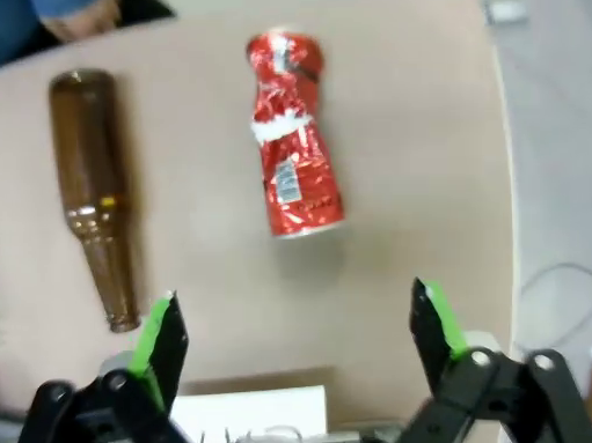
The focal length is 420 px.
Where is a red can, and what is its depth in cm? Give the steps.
Position in the image: (301, 193)
Endpoints: (278, 30), (306, 234)
Size in pixels = √((306 − 278)² + (234 − 30)²) = 206 px
Actual size ≈ 13.0 cm
Depth = focal length × actual size ÷ size in pixels = 420 × 13.0 ÷ 206 = 26.5 cm
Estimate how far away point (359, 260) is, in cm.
30.4
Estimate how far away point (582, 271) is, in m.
1.10
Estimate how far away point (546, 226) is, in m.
1.11
